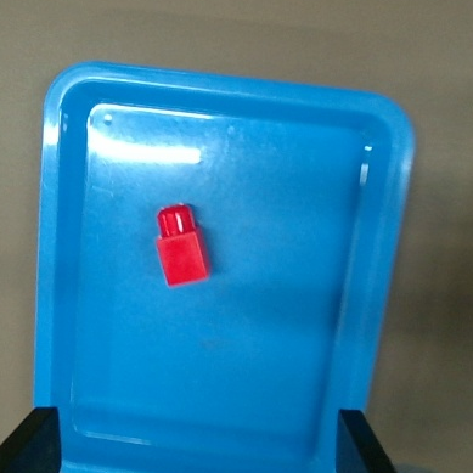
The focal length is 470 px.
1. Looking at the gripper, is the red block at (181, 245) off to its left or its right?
Pretty sure it's left.
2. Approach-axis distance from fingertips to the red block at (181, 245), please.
Close to 0.195 m.
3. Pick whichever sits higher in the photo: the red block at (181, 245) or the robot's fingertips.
In the photo, the red block at (181, 245) appears higher than the robot's fingertips.
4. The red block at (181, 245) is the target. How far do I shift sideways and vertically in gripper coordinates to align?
Shift 0.024 m to the left and 0.056 m up.
